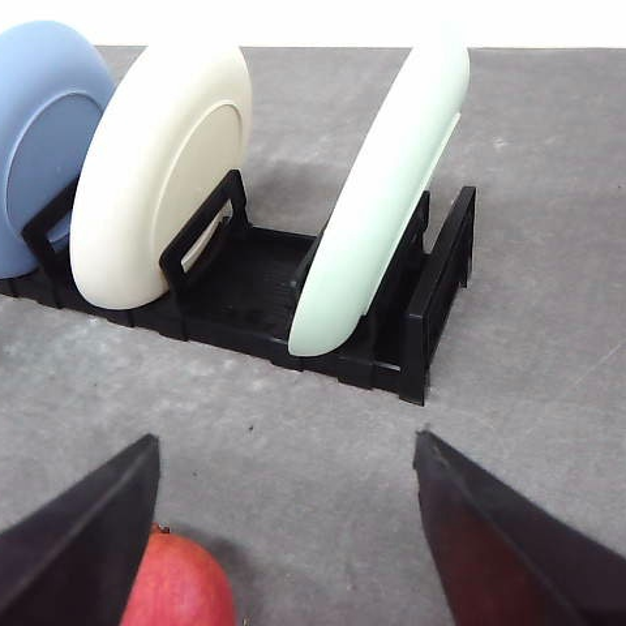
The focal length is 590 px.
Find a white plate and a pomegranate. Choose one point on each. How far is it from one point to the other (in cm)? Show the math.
White plate: pixel (163, 176), depth ≈ 33.5 cm
Pomegranate: pixel (176, 584), depth ≈ 24.4 cm
Gap across the image ≈ 19.1 cm
Depth gap = 33.5 - 24.4 = 9.1 cm
Straight-line distance = sqrt(gap across the image^2 + depth gap^2) = sqrt(19.1^2 + 9.1^2) = 21.2 cm
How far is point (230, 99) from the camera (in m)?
0.37
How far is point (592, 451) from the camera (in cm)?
32.0
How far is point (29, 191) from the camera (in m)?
0.42
